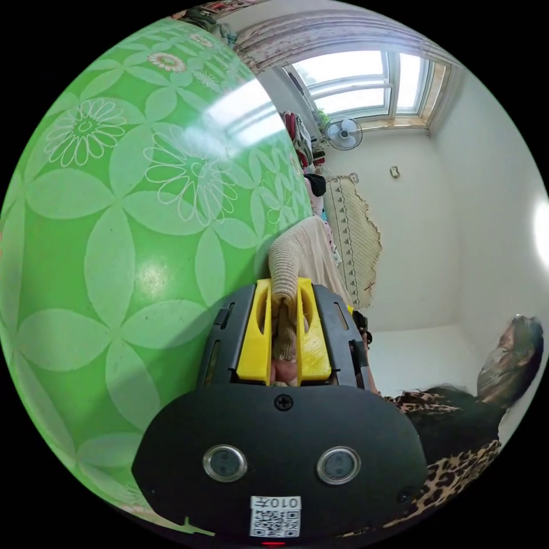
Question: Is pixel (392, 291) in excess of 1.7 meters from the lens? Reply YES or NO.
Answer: YES

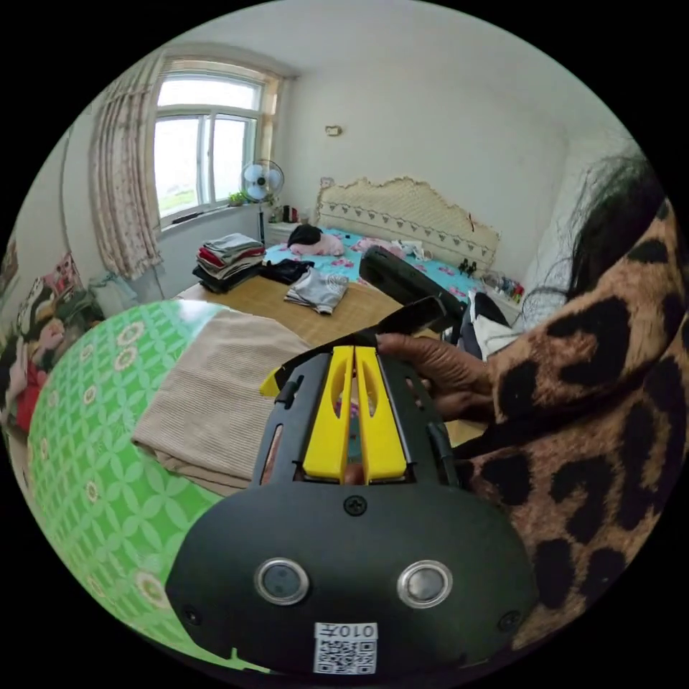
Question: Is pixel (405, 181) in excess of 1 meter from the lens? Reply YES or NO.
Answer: YES

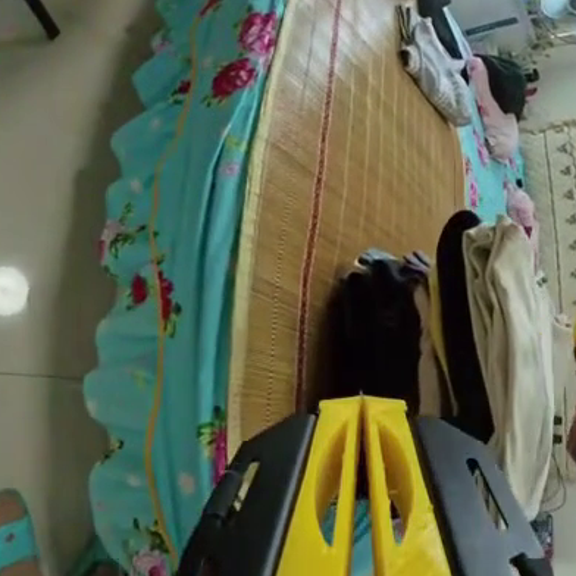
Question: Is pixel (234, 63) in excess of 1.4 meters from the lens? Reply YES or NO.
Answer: NO

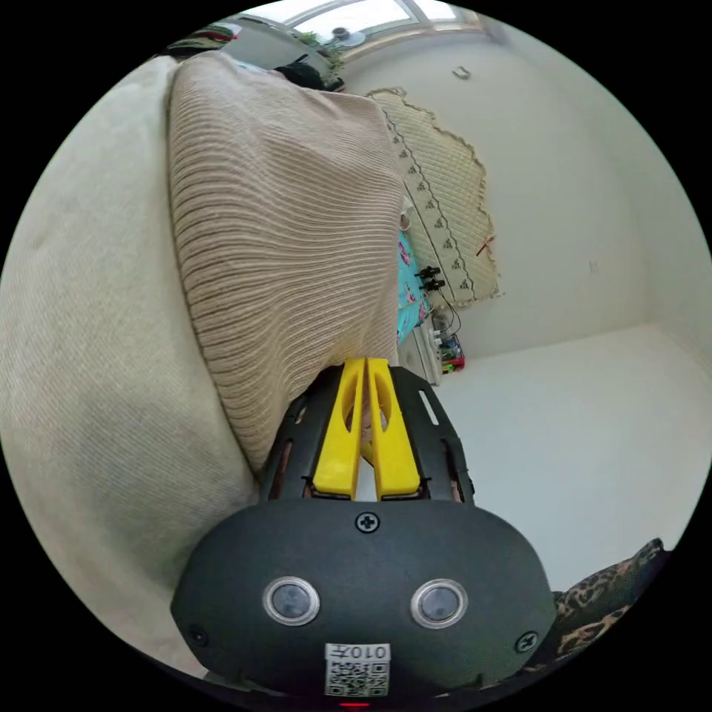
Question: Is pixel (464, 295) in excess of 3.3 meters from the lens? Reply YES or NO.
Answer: NO

